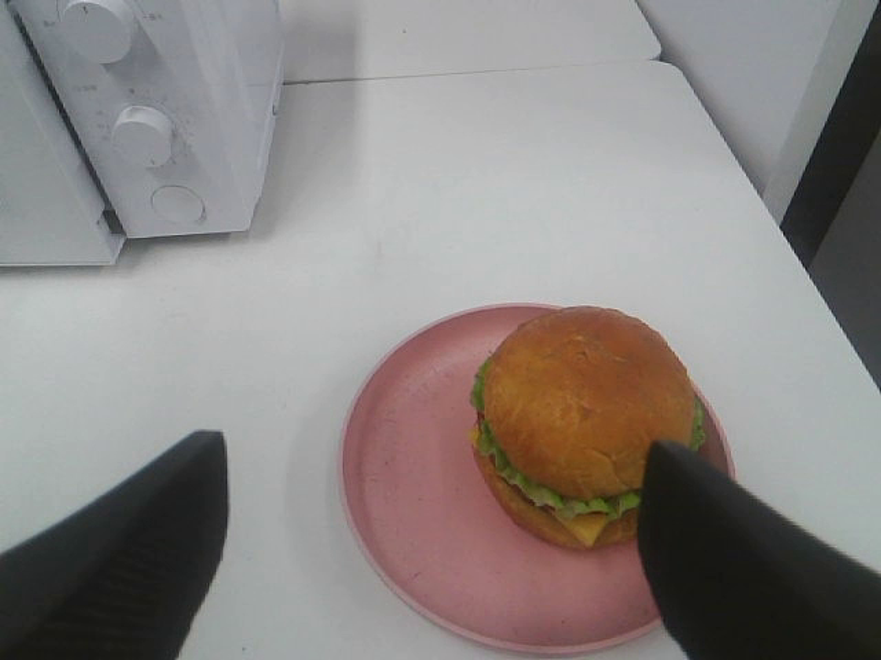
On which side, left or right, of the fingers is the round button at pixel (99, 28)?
left
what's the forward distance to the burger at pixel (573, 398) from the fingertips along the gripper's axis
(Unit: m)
~0.174 m
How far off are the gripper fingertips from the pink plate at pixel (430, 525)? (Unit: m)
~0.267 m
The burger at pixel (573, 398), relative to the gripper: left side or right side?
right
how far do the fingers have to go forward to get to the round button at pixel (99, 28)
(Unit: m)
~0.320 m
